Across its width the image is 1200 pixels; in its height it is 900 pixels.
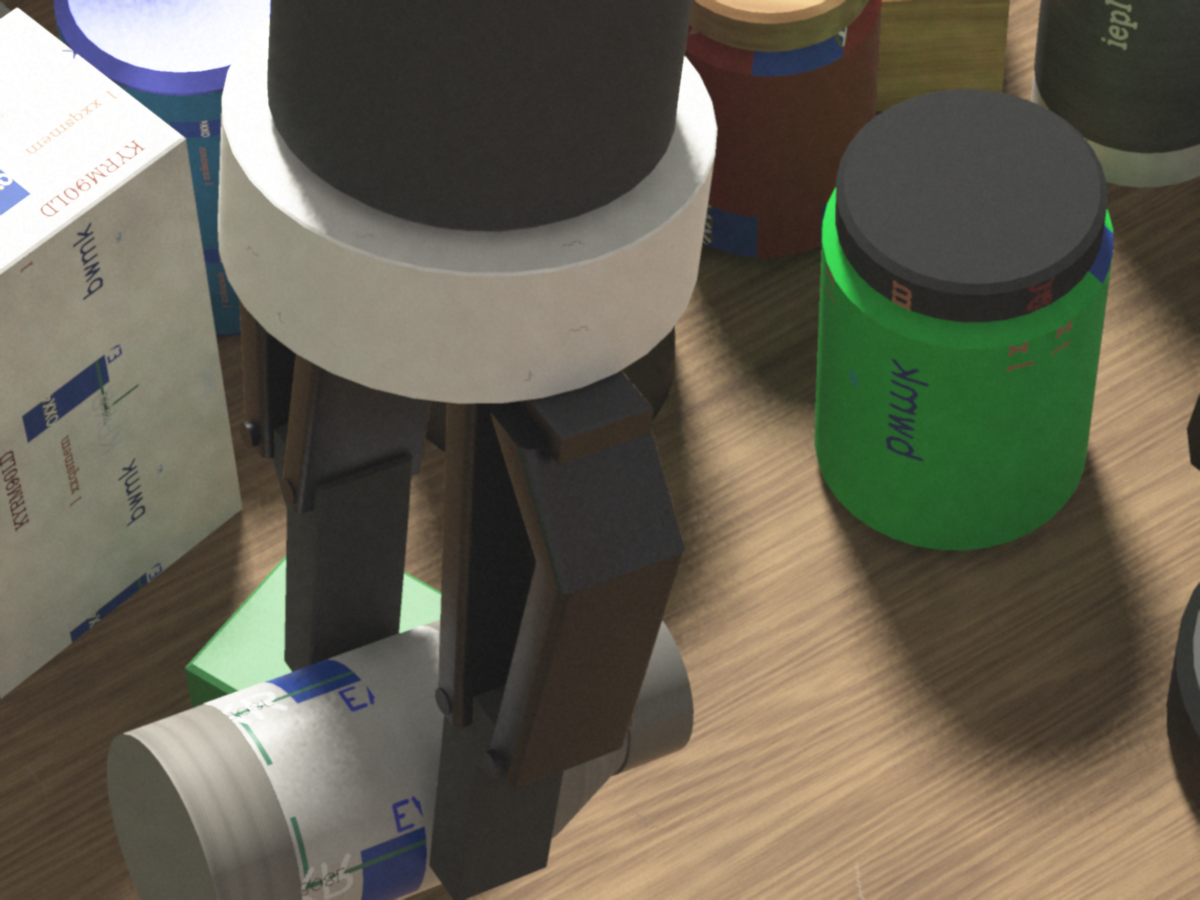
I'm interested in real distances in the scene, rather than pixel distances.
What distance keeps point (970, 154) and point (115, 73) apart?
0.738 ft

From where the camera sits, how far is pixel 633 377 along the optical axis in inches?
42.79

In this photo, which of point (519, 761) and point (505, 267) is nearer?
point (505, 267)

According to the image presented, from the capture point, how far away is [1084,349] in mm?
1031

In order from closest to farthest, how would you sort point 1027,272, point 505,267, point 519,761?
point 505,267 < point 519,761 < point 1027,272

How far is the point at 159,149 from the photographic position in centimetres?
97.1

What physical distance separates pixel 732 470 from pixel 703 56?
114mm

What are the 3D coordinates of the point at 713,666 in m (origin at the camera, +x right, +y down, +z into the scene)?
(0.030, 0.058, 1.063)

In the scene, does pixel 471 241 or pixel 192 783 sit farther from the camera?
pixel 192 783

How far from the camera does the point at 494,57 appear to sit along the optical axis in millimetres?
544

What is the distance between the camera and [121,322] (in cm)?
99.9

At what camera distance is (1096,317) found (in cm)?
102.7

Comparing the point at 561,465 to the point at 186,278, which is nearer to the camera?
the point at 561,465

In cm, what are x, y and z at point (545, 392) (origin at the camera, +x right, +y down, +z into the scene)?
(-0.8, -0.8, 58.2)

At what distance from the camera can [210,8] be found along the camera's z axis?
1059 mm

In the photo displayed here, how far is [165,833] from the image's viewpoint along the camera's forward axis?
0.662 m

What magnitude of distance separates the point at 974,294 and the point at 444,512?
15.86 inches

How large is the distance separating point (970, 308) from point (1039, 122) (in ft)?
0.194

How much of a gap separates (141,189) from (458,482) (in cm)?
38.6

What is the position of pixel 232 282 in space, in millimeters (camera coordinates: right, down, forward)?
(-55, -25, 593)

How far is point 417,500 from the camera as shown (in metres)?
1.097

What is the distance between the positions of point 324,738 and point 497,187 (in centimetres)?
13.5

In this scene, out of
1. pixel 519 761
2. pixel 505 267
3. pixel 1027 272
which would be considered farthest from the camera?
pixel 1027 272
